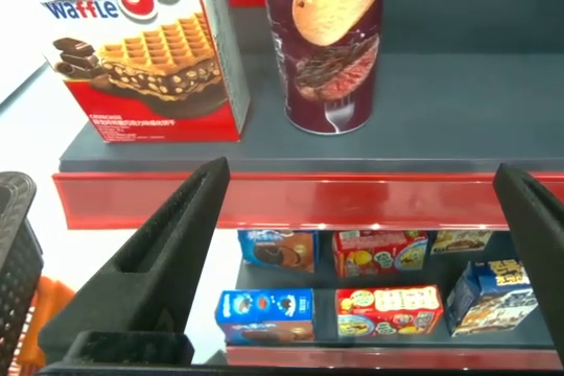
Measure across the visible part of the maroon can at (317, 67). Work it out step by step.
Actual size ~ 6.0 cm
Endpoints: (278, 67), (376, 67)
Apparent size = 376 - 278 = 98 px
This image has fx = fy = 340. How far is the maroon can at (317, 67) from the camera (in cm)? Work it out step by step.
Depth = focal length * actual size / apparent size = 340 * 6.0 / 98 = 20.8 cm
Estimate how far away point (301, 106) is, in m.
0.22
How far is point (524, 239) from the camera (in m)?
0.11
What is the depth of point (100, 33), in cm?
17.3
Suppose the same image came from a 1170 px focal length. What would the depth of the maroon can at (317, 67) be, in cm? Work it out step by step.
Depth = focal length * actual size / apparent size = 1170 * 6.0 / 98 = 71.6 cm
